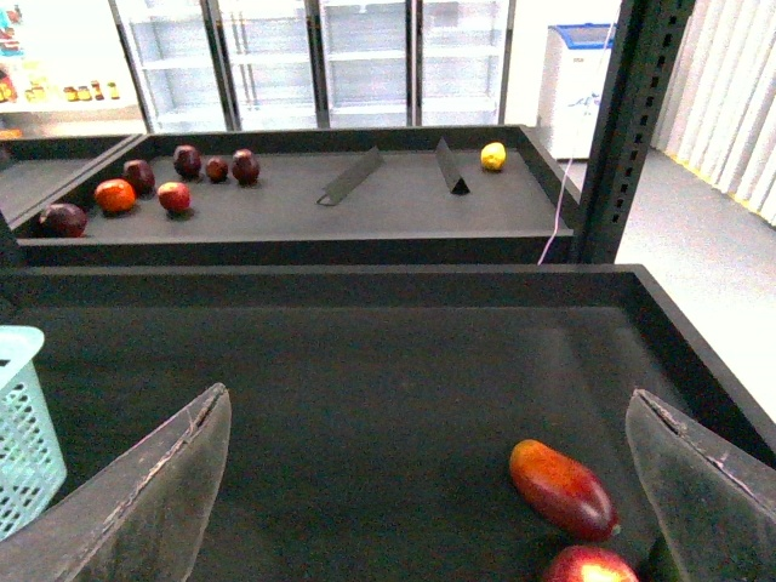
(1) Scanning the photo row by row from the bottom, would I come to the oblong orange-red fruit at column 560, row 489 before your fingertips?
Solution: Yes.
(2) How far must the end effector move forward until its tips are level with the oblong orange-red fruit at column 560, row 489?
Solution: 242 millimetres.
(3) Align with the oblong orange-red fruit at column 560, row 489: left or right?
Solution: Right.
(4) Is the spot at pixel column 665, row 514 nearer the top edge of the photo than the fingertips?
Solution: No.
